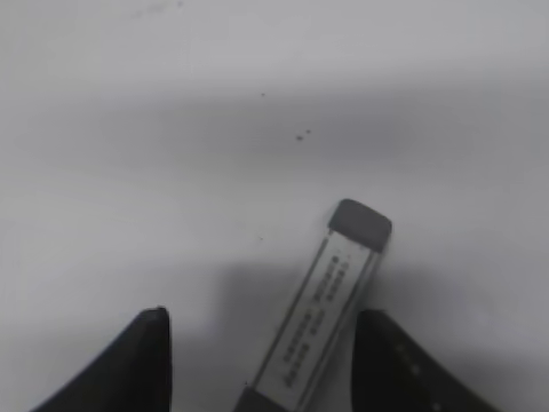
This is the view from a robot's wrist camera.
- 3D dist point (528, 294) to point (334, 372): 0.053 m
- point (546, 80) depth from viewpoint: 0.154 m
- point (528, 294) distance from viewpoint: 0.146 m
- sensor-to-point (130, 295) distance: 0.157 m
- Euclidean distance point (130, 295) to point (528, 164): 0.113 m
- estimated 3D distance, point (117, 237) to point (546, 80): 0.125 m
